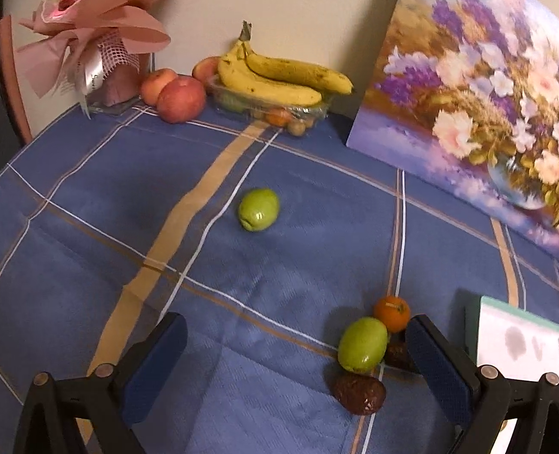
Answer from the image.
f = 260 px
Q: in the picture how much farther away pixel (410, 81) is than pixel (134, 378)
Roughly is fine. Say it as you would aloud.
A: Nine inches.
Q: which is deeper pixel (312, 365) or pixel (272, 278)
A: Pixel (272, 278).
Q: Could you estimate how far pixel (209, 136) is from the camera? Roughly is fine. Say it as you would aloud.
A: Fourteen inches.
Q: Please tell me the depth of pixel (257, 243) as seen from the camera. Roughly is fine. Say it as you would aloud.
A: Ten inches.
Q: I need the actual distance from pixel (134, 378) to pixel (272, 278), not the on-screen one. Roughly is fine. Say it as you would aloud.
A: Seven inches.
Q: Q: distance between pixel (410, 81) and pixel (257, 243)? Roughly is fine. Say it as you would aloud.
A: Twelve inches.
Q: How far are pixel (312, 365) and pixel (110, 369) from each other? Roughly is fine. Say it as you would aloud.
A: Seven inches.
